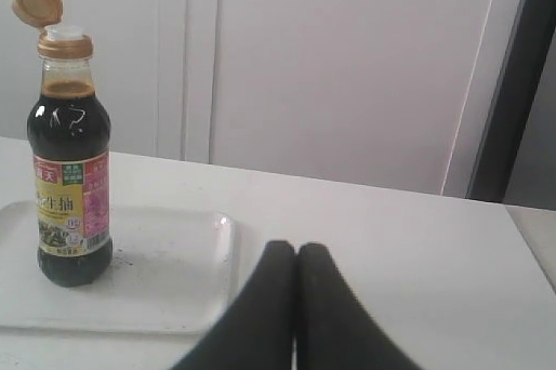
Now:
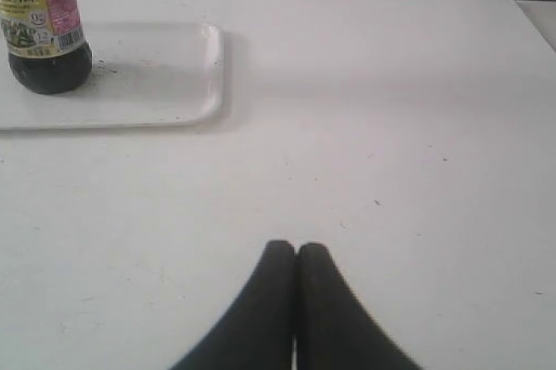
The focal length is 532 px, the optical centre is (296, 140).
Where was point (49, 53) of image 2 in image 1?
[76, 252]
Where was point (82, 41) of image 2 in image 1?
[107, 239]
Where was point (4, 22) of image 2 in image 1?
[42, 223]
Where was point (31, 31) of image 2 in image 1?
[65, 234]
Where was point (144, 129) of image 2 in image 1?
[152, 334]
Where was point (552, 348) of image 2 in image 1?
out of view
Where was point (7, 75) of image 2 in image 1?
[31, 262]
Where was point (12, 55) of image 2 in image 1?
[42, 250]
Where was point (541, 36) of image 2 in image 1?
[529, 250]
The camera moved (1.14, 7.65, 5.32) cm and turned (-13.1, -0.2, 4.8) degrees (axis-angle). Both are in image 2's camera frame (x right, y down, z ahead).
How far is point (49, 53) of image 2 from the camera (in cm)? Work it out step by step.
Match in image 1: (76, 252)
Lens distortion: small
With the camera's turn undone = (76, 252) rotated by (13.1, 0.2, -4.8) degrees = (88, 146)
Parallax in y = 146 - 53 = 93 px
Pixels from centre = 146 - 140 = 6 px
Depth = (focal length · move down - pixels from centre · move ahead) / parallax = (532 · 7.65 - 6 · 5.32) / 93 = (4069.8 - 31.92) / 93 = 4037.88 / 93 = 43.4 cm
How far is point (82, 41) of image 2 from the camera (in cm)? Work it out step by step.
Match in image 1: (107, 239)
Lens distortion: small
With the camera's turn undone = (107, 239) rotated by (13.1, 0.2, -4.8) degrees = (116, 131)
Parallax in y = 131 - 41 = 90 px
Pixels from centre = 131 - 140 = -9 px
Depth = (focal length · move down - pixels from centre · move ahead) / parallax = (532 · 7.65 - (-9) · 5.32) / 90 = (4069.8 - (-47.88)) / 90 = 4117.68 / 90 = 45.8 cm
